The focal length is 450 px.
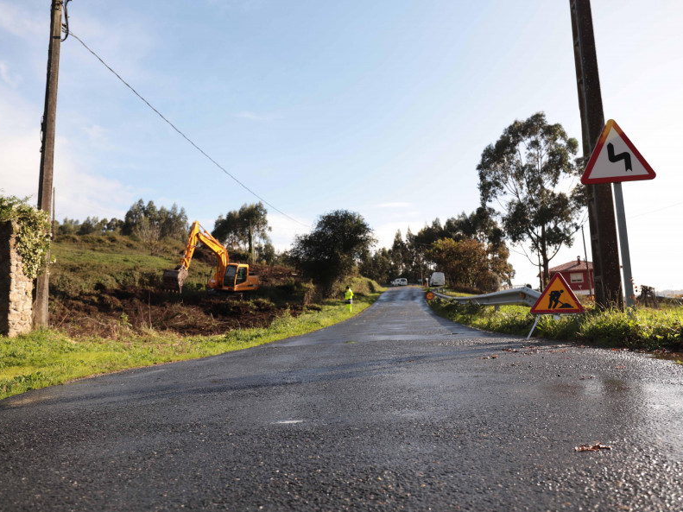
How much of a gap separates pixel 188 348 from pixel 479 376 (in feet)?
29.3

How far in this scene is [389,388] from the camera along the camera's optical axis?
4.69 meters

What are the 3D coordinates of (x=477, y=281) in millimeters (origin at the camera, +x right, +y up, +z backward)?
(18696, -3447, -61374)

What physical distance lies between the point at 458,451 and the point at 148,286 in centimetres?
3047

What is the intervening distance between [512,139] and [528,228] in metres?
7.98

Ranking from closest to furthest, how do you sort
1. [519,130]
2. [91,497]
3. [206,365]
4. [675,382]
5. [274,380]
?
[91,497], [675,382], [274,380], [206,365], [519,130]

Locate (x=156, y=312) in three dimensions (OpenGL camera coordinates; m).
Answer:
(-8.96, -2.77, -22.13)

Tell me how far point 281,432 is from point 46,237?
460 inches

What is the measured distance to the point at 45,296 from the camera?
12236 millimetres

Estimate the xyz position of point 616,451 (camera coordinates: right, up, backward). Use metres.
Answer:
(1.55, -1.10, -2.51)

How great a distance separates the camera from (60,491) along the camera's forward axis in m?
2.42

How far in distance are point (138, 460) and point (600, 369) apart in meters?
4.71

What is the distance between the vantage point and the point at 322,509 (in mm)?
2041

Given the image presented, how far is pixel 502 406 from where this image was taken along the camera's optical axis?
3660 mm

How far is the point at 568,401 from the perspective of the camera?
3.69 meters

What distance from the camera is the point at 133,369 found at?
7.97 metres

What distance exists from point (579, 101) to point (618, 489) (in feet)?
30.4

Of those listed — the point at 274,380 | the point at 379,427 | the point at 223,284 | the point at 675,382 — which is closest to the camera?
the point at 379,427

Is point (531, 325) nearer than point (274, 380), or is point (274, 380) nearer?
point (274, 380)

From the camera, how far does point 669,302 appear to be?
79.9 feet

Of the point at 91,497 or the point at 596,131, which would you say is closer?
the point at 91,497

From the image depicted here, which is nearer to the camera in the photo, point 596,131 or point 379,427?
point 379,427

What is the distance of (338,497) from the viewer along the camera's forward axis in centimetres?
215
